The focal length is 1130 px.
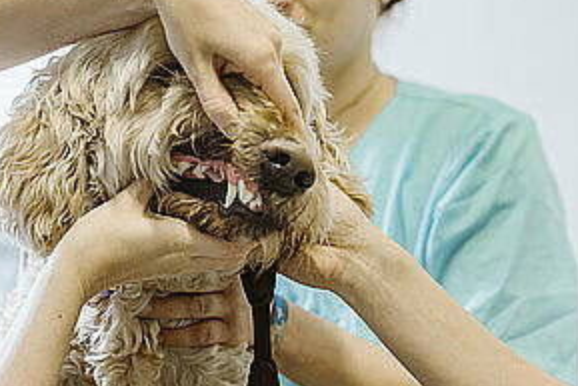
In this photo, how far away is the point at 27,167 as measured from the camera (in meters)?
1.05

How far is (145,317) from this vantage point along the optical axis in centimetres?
107

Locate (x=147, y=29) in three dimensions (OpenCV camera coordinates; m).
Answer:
(-0.13, -0.15, 1.03)

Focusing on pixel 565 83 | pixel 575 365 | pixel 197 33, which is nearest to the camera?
pixel 197 33

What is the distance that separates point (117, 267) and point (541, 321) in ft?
2.07

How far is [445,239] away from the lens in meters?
1.40

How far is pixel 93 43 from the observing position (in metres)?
1.07

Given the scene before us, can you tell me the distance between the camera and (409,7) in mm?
2406

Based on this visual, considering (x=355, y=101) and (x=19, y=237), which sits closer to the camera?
(x=19, y=237)

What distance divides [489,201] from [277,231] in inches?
19.1

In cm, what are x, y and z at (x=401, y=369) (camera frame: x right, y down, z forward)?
(13, 20, 127)

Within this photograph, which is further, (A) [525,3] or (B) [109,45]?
(A) [525,3]

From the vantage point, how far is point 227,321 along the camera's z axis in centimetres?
110

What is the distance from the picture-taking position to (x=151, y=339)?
107 centimetres

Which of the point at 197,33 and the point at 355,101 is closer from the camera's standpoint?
the point at 197,33

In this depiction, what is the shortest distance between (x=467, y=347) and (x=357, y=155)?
1.70ft

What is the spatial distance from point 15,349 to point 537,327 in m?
0.72

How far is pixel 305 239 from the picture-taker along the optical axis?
101 cm

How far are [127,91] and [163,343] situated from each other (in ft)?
0.81

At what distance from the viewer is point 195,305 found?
108 cm

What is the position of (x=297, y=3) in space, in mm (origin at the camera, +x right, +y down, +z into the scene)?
(10, -247, 1470)

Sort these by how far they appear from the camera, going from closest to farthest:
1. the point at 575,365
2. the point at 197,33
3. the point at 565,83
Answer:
1. the point at 197,33
2. the point at 575,365
3. the point at 565,83

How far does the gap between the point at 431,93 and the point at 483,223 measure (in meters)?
0.24
